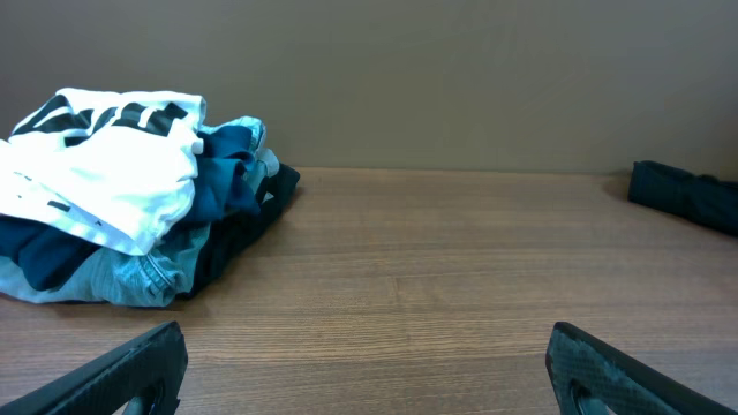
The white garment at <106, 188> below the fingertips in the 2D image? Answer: no
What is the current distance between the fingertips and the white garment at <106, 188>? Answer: 28.3 cm
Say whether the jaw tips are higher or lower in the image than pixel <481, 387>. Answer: higher
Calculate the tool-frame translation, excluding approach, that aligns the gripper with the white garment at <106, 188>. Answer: 20.3 cm left / 4.0 cm down
